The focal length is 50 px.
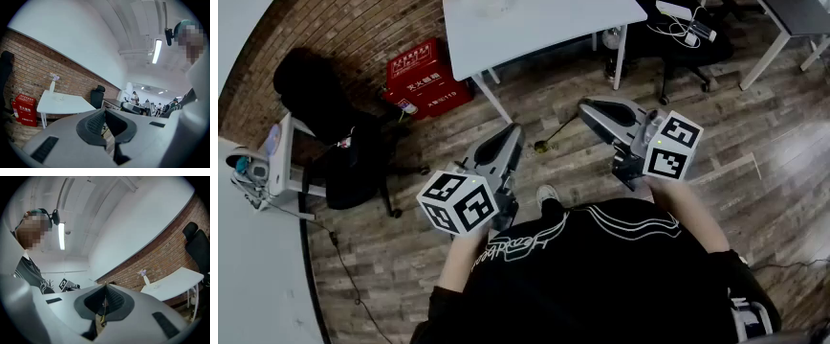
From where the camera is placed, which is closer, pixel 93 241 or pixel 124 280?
pixel 124 280

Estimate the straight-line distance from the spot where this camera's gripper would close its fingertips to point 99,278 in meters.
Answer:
2.402

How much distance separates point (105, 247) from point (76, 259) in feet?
7.284

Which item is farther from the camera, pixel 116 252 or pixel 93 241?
pixel 93 241

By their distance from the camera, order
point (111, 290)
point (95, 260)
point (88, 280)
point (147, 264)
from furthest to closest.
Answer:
point (88, 280) → point (95, 260) → point (147, 264) → point (111, 290)

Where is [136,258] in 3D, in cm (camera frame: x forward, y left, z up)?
(100.8, -69.4, 4.1)

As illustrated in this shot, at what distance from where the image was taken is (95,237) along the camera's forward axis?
228.2cm

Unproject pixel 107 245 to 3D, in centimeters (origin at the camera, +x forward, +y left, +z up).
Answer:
(159.6, -6.7, 49.6)

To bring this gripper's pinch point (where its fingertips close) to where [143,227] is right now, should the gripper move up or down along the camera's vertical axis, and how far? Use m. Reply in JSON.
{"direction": "up", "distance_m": 0.677}

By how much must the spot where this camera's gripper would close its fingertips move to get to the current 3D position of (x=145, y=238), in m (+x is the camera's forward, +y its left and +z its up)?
(0.615, -0.734, 0.448)

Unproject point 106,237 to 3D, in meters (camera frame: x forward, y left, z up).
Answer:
(1.648, -0.025, 0.804)

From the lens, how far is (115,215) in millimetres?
1261

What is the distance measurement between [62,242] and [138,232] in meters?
2.217

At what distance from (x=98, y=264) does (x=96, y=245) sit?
854mm

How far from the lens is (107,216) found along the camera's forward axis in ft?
5.040

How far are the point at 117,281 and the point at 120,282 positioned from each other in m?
0.140

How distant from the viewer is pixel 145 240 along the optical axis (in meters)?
0.720

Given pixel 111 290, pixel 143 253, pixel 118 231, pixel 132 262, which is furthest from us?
pixel 118 231

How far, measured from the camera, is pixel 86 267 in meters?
2.926

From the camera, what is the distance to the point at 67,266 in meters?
2.357

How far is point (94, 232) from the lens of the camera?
2013 millimetres

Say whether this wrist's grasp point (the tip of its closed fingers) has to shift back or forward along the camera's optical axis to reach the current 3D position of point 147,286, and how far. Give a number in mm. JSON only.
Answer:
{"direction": "forward", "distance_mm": 581}

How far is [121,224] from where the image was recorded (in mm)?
1131

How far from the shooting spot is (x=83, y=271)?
105.48 inches

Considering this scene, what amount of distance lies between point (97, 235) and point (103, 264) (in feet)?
4.677

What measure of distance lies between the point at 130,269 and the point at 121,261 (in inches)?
11.94

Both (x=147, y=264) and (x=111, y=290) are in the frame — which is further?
(x=147, y=264)
